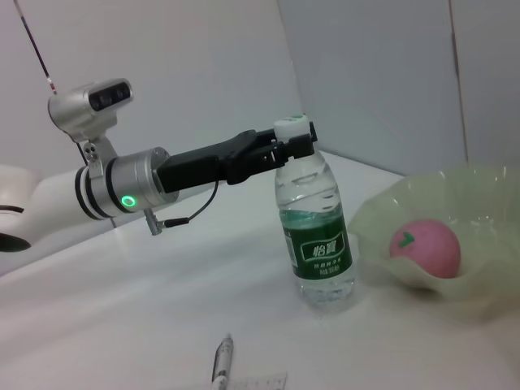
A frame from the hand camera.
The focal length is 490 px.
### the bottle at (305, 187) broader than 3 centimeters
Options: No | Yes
Yes

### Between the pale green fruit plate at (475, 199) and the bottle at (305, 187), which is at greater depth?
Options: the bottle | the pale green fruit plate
the pale green fruit plate

